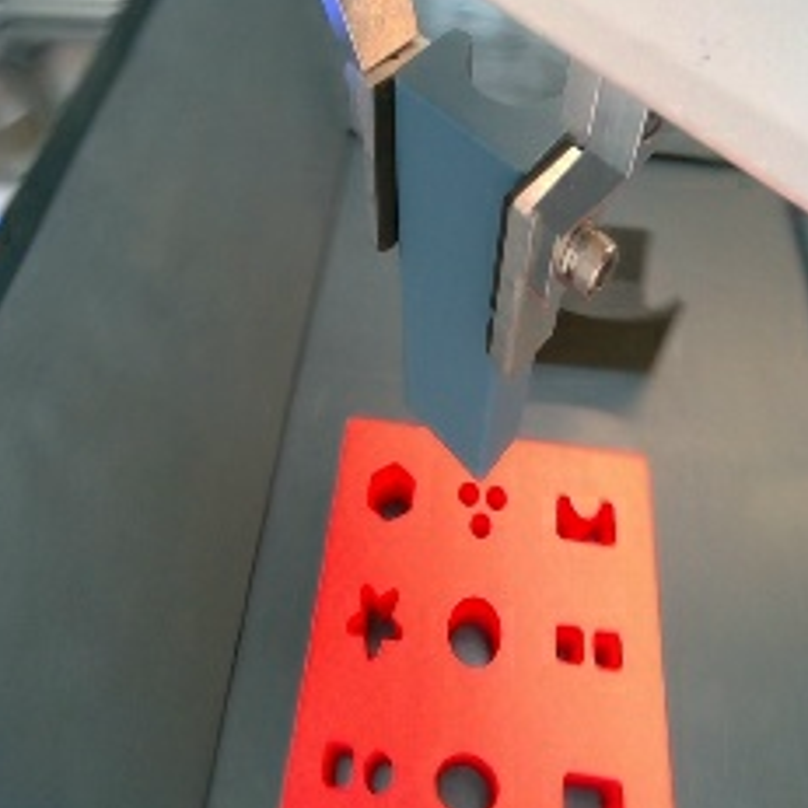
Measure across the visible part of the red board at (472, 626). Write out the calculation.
Actual size ≈ 23.0 cm
Edges: (313, 626), (659, 626)
Apparent size = 659 − 313 = 346 px
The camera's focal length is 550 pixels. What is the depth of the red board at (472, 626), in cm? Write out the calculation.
Depth = focal length × actual size ÷ apparent size = 550 × 23.0 ÷ 346 = 36.6 cm
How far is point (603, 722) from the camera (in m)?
0.34
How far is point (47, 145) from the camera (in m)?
0.41
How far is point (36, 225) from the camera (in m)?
0.36
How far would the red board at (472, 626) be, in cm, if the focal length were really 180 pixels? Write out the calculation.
Depth = focal length × actual size ÷ apparent size = 180 × 23.0 ÷ 346 = 12.0 cm
